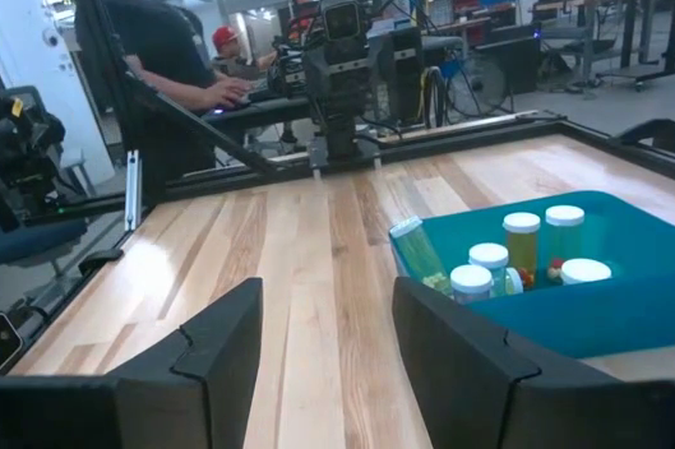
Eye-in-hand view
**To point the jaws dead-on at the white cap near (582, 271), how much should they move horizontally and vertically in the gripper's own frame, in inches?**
Right 6.9 inches, then down 2.6 inches

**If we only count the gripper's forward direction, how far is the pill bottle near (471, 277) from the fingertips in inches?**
6.0 inches

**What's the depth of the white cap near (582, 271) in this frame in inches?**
10.4 inches

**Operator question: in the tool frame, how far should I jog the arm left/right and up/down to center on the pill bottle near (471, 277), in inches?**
Right 4.3 inches, then down 3.0 inches

